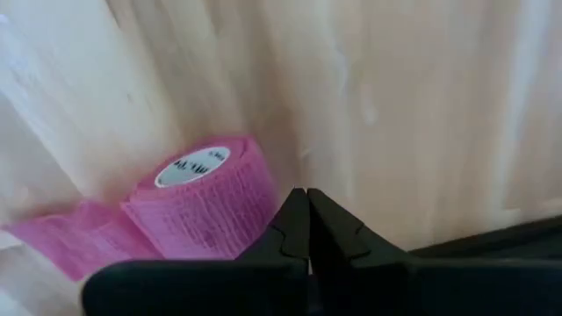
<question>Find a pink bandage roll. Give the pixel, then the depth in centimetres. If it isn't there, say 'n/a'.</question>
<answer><206, 197>, 10.6 centimetres</answer>
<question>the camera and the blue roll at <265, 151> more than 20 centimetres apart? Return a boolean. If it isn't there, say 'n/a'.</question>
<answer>n/a</answer>
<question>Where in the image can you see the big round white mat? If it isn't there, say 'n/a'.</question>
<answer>n/a</answer>
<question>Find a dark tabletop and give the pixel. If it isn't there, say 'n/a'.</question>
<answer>n/a</answer>
